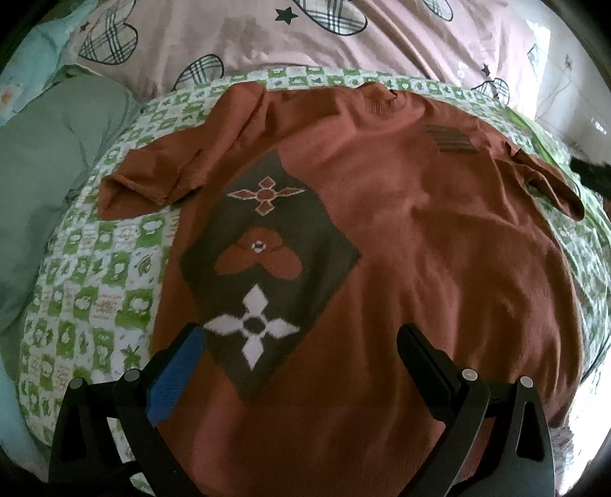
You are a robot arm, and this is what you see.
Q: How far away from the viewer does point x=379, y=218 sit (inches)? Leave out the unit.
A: 8.9
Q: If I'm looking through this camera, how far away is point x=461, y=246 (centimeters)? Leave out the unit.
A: 20.2
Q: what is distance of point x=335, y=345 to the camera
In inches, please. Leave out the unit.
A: 6.3
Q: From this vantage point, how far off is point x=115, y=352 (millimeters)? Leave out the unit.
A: 152
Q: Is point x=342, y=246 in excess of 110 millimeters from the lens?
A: yes
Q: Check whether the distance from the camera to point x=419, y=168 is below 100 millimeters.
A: no
